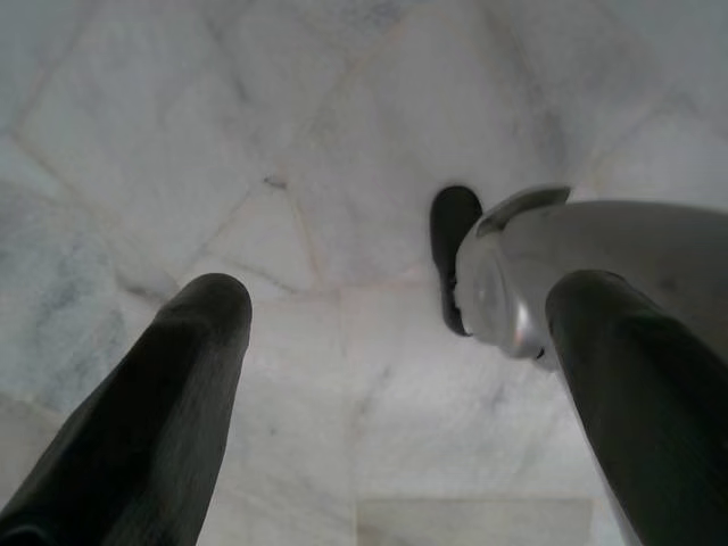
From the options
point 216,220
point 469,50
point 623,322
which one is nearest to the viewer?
point 623,322

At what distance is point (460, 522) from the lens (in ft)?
2.090

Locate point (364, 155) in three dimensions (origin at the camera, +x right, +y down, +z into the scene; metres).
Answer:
(-0.004, -0.144, 0.572)

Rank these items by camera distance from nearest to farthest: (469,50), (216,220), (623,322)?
(623,322) < (469,50) < (216,220)

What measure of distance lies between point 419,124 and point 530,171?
0.482 ft

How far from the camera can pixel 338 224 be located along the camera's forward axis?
58.8 centimetres

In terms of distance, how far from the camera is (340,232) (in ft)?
1.934

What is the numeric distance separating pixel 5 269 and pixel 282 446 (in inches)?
17.67

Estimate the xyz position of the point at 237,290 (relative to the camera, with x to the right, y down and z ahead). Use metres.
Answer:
(-0.027, 0.004, 0.097)

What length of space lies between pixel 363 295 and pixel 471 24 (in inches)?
13.79

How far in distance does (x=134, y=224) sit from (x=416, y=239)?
1.212 feet

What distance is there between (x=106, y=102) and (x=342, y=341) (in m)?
0.429

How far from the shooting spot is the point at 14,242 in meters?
0.620

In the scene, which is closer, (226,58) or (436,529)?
(226,58)

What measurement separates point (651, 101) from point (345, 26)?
373 millimetres

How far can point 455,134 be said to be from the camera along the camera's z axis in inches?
22.13

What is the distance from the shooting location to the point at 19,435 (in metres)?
0.659

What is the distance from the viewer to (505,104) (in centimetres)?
55.4

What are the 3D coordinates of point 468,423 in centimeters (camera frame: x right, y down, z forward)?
(13.3, 20.2, 61.4)

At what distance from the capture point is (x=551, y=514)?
0.627m

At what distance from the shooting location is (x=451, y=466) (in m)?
0.625

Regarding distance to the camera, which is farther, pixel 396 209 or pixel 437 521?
pixel 437 521

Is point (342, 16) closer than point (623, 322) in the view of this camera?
No
